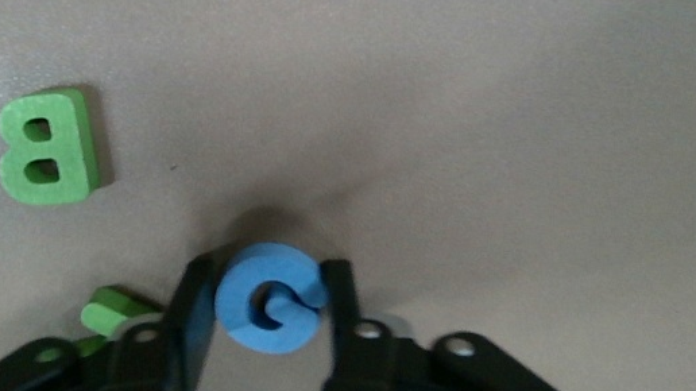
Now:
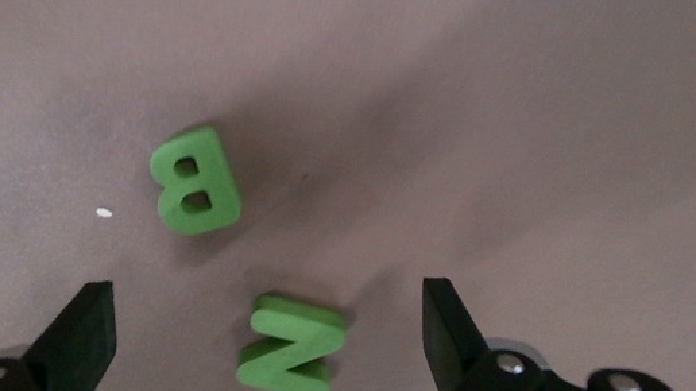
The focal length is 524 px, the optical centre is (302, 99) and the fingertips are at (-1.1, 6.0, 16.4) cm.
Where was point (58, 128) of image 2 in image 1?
out of view
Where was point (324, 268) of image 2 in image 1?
[177, 272]
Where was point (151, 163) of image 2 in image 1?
[0, 117]
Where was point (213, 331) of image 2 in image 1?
[44, 315]
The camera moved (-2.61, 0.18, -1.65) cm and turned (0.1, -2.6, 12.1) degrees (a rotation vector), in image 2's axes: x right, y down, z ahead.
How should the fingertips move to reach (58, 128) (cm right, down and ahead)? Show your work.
Same point in image 1: out of view, so can't triangulate
Estimated depth ≈ 16.7 cm
Right of the camera = (x − centre x) × depth ÷ focal length = (58 − 302) × 16.7 ÷ 524 = -7.8 cm
Down from the camera = (y − centre y) × depth ÷ focal length = (128 − 99) × 16.7 ÷ 524 = 0.9 cm
Offset = (right, down, depth) − fingertips = (-7.8, 0.9, 16.7) − (-1.1, 6.0, 16.4) = (-6.7, -5.1, 0.3) cm
Between the fingers? no
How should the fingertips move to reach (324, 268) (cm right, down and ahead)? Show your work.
Same point in image 1: (177, 272)
Lens distortion: small
With the camera's turn undone = (177, 272) rotated by (-0.1, 2.6, -12.1) degrees = (240, 291)
Parallax in x = 240 − 324 = -84 px
Pixels from centre = 240 − 302 = -62 px
Depth = (focal length × move right − pixels from centre × move ahead) ÷ parallax = (524 × (-2.61) − (-62) × (-1.65)) ÷ (-84) = (-1367.64 − 102.3) ÷ (-84) = -1469.94 ÷ (-84) = 17.5 cm
Right of the camera = (x − centre x) × depth ÷ focal length = (324 − 302) × 17.5 ÷ 524 = 0.7 cm
Down from the camera = (y − centre y) × depth ÷ focal length = (268 − 99) × 17.5 ÷ 524 = 5.6 cm
Offset = (right, down, depth) − fingertips = (0.7, 5.6, 17.5) − (-1.1, 6.0, 16.4) = (1.8, -0.4, 1.1) cm
Between the fingers? maybe
